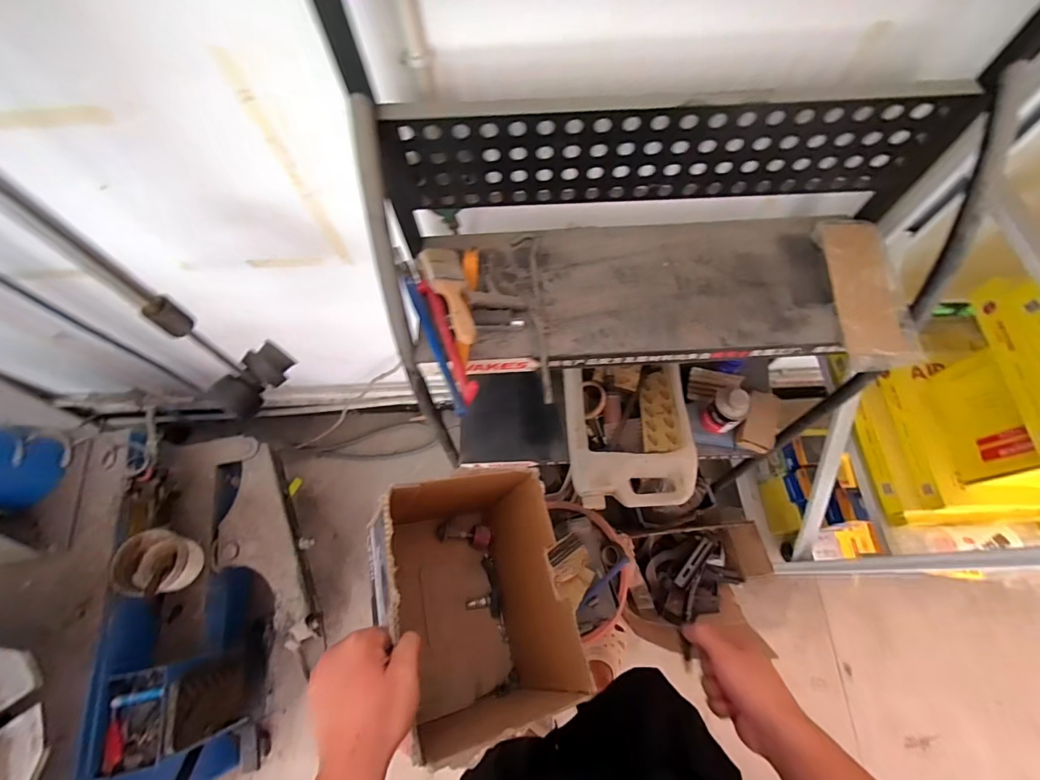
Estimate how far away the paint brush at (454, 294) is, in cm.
58.6
